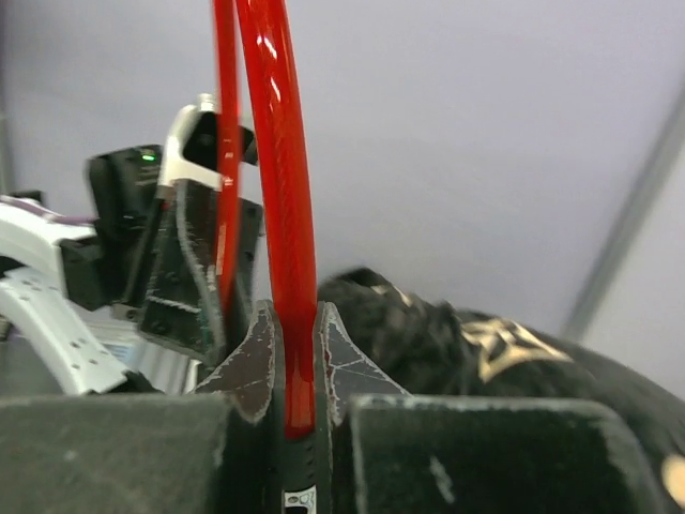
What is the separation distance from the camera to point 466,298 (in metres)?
0.88

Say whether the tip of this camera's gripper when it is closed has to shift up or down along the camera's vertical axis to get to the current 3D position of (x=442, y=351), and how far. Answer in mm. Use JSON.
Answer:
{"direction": "down", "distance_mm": 97}

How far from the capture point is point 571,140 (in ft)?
2.50

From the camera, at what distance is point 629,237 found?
2.746 ft

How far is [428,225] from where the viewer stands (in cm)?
79.6

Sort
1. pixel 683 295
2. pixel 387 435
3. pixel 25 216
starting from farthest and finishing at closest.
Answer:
pixel 683 295 → pixel 25 216 → pixel 387 435

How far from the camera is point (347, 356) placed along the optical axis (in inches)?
3.84

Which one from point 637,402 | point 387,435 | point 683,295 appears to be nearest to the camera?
point 387,435

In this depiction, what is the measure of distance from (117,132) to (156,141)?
0.189 ft

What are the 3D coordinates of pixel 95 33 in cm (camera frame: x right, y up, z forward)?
(-33.3, 30.1, 59.7)

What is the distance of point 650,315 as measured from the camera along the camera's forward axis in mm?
793

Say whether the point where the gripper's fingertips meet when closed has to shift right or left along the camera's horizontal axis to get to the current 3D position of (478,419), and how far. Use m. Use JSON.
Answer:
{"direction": "right", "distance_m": 0.023}

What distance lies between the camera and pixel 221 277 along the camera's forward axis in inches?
10.07

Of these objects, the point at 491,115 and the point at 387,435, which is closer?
the point at 387,435

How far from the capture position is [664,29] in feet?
2.31

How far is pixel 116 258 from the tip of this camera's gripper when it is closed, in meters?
0.28

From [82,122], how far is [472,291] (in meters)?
0.70

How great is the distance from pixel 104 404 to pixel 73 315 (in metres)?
0.57

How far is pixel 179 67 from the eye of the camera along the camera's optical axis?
632 millimetres

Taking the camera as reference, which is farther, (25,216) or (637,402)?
(637,402)

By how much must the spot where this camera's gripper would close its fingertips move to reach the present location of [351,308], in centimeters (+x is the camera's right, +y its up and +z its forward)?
(2.4, -5.6, 51.2)

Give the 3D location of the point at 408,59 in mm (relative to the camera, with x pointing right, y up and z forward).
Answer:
(93, 283, 670)

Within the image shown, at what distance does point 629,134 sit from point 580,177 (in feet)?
0.31

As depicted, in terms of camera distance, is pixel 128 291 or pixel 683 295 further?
pixel 683 295

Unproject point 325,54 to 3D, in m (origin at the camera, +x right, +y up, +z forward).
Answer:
(-0.024, 0.286, 0.651)

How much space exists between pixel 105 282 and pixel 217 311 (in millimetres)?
186

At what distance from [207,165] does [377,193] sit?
48.8 centimetres
